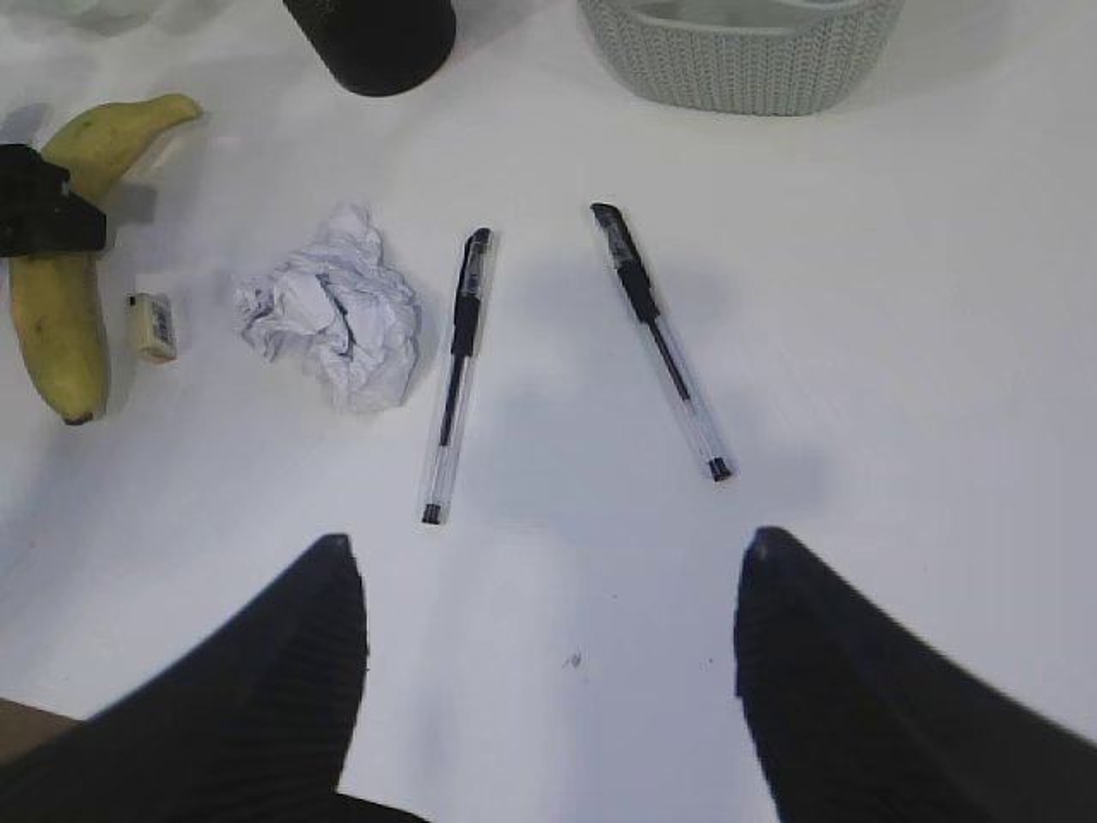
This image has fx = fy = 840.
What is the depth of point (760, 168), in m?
0.42
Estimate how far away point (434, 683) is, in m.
0.37
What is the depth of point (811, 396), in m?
0.37
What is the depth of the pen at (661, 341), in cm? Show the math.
Physical span ≈ 14.9 cm
Opposite edges: (602, 204), (722, 481)
Span in pixels = √((722 − 602)² + (481 − 204)²) = 302 px
Distance from the camera = focal length × physical span / span in pixels = 840 × 14.9 / 302 = 41.4 cm
